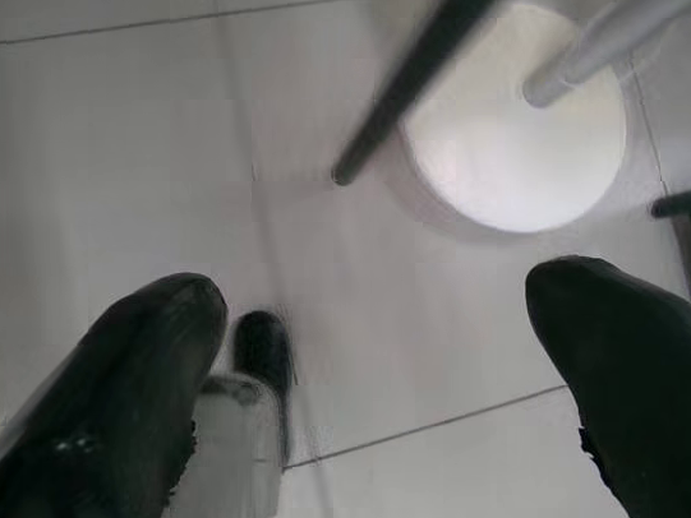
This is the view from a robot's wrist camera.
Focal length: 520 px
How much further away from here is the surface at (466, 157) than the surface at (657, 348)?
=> 0.602m
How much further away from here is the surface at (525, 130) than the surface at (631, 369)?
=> 0.617m
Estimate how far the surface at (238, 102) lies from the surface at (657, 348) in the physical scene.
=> 0.662m
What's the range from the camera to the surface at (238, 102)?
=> 0.668m
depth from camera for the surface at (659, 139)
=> 0.793m
